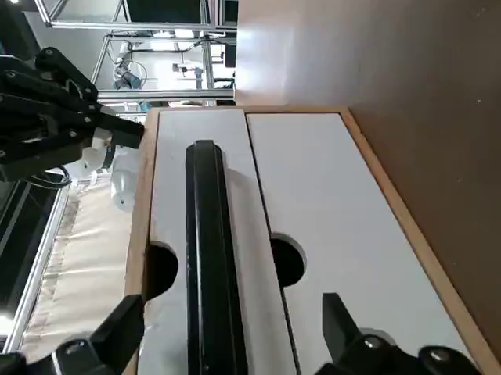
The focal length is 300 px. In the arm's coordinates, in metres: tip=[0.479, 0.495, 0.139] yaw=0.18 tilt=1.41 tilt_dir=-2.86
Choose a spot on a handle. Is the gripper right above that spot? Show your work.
Handle: pixel (212, 258)
Where the gripper would land: (234, 294)
Gap right in the image: about -0.013 m
Gap up in the image: about 0.016 m
Image right, in the arm's axes = (cos(yaw), sin(yaw)) = (cos(0.18), sin(0.18)) = (0.984, 0.179)
Image up, in the arm's axes = (-sin(yaw), cos(yaw)) = (-0.179, 0.984)
Move = gap right * image right + gap up * image up = -0.013 * (0.984, 0.179) + 0.016 * (-0.179, 0.984) = (-0.016, 0.013) m
Goal = tip + move = (0.479, 0.495) + (-0.016, 0.013) = (0.463, 0.508) m
Length of the move = sqrt((-0.016)^2 + 0.013^2) = 0.021 m
Lined up (within 0.02 m)? 0.021 >= 0.02, so no
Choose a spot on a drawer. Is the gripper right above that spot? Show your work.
Drawer: pixel (172, 212)
Where the gripper would land: (234, 294)
Gap right in the image: about -0.076 m
Gap up in the image: about 0.025 m
Image right, in the arm's axes = (cos(yaw), sin(yaw)) = (cos(0.18), sin(0.18)) = (0.984, 0.179)
Image up, in the arm's axes = (-sin(yaw), cos(yaw)) = (-0.179, 0.984)
Move = gap right * image right + gap up * image up = -0.076 * (0.984, 0.179) + 0.025 * (-0.179, 0.984) = (-0.079, 0.011) m
Goal = tip + move = (0.479, 0.495) + (-0.079, 0.011) = (0.400, 0.506) m
Length of the move = sqrt((-0.079)^2 + 0.011^2) = 0.080 m
Lined up (within 0.02 m)? 0.080 >= 0.02, so no
